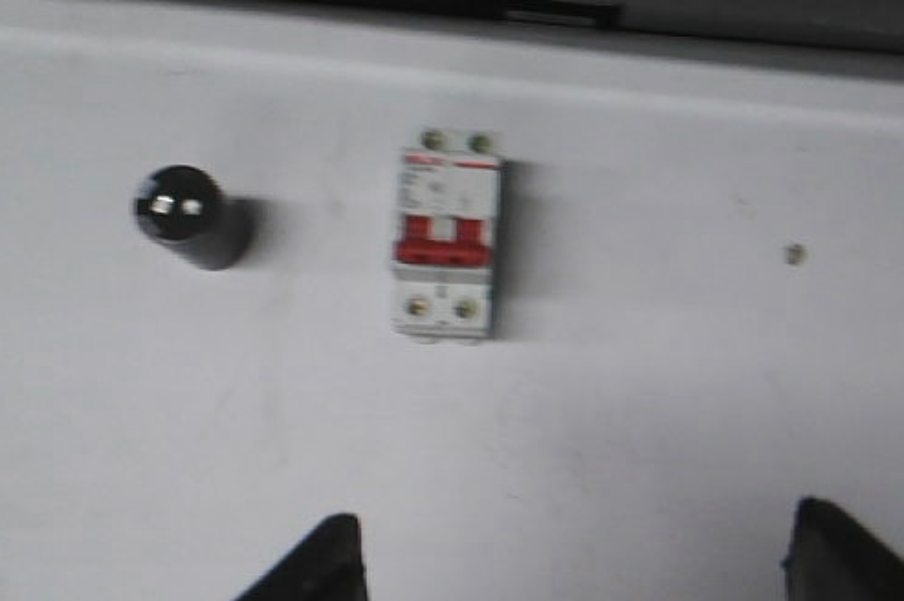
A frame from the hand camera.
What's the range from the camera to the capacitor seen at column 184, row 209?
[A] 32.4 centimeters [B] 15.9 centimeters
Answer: [A]
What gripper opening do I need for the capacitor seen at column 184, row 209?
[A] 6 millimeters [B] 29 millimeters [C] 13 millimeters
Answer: [B]
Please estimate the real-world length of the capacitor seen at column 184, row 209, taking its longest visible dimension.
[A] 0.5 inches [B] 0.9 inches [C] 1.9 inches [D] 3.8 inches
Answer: [C]
